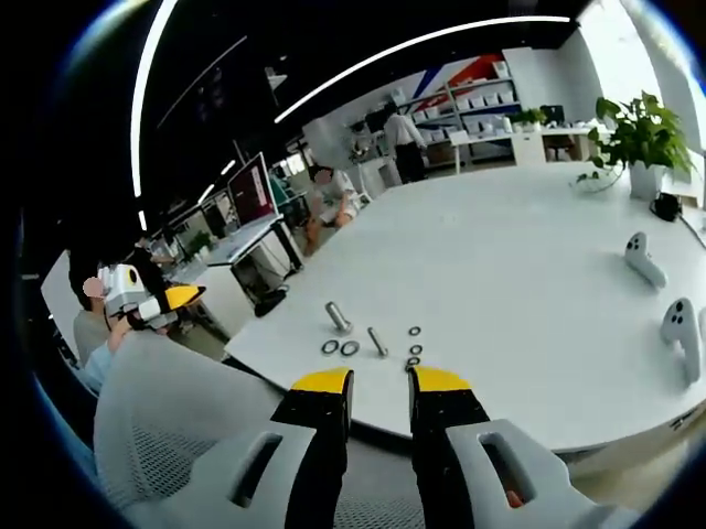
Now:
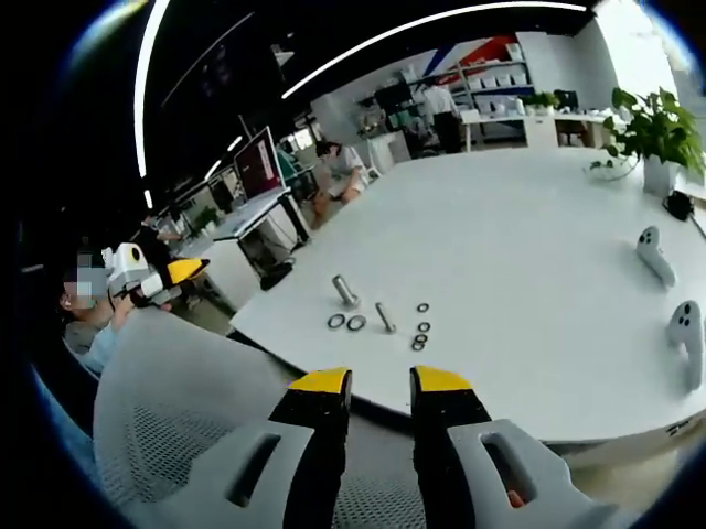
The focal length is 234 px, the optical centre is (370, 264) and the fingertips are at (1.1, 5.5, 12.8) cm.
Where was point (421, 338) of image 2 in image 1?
[414, 361]
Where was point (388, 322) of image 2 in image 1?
[381, 346]
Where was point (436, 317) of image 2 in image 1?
[428, 340]
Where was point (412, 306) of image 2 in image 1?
[403, 330]
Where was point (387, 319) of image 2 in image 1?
[380, 343]
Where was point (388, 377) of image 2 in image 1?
[383, 400]
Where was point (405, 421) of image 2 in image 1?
[402, 442]
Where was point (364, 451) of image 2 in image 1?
[363, 471]
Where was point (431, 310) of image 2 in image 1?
[423, 332]
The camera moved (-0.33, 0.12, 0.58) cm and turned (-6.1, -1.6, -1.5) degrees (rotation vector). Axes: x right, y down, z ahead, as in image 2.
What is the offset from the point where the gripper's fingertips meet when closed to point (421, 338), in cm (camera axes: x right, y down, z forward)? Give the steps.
Match in image 1: (414, 361)
Lens distortion: small
Without the rotation = (414, 361) rotated by (6.1, 1.6, 1.5) degrees = (417, 335)
Disparity in x = 417 − 421 = -4 px, too small to triangulate
Depth ≈ 31.3 cm
Right of the camera ≈ 7.2 cm
Down from the camera ≈ 10.5 cm
Offset = (right, down, depth) − fingertips = (7.2, 10.5, 31.3) − (1.1, 5.5, 12.8) = (6.1, 5.0, 18.5) cm
Between the fingers? no
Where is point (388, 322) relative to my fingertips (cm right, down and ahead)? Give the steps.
Match in image 1: (381, 346)
Lens distortion: small
Without the rotation = (381, 346) rotated by (6.1, 1.6, 1.5) degrees = (385, 319)
Disparity in x = 385 − 388 = -3 px, too small to triangulate
Depth ≈ 33.3 cm
Right of the camera ≈ 2.7 cm
Down from the camera ≈ 8.4 cm
Offset = (right, down, depth) − fingertips = (2.7, 8.4, 33.3) − (1.1, 5.5, 12.8) = (1.6, 2.9, 20.5) cm
Between the fingers? no
